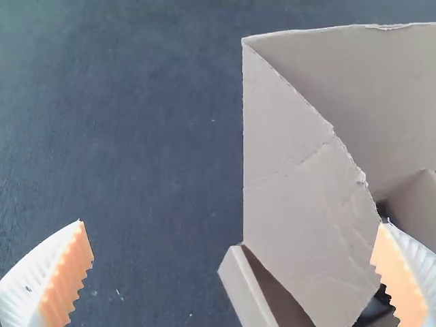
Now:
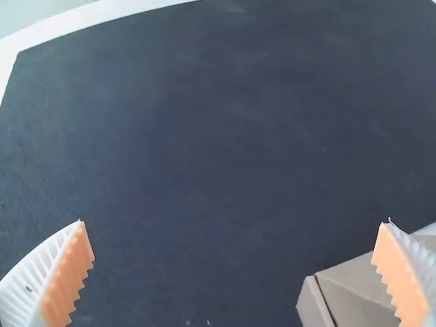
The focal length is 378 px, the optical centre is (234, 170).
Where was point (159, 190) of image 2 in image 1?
[58, 132]
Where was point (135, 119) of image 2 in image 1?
[39, 52]
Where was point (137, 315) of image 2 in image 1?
hidden
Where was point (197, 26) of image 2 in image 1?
out of view
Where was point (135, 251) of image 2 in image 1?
[33, 208]
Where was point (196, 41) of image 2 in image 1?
out of view
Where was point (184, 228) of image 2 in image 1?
[85, 178]
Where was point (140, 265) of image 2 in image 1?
[38, 226]
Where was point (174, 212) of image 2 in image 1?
[74, 158]
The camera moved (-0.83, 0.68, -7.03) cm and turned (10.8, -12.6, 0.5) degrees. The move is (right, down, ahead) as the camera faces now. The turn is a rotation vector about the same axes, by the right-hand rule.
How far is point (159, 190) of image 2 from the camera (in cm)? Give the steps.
Same point in image 1: (58, 132)
Lens distortion: too large to triangulate
Estimated depth ≈ 42.8 cm
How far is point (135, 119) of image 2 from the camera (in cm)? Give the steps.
Same point in image 1: (39, 52)
Lens distortion: too large to triangulate
Estimated depth ≈ 50.0 cm
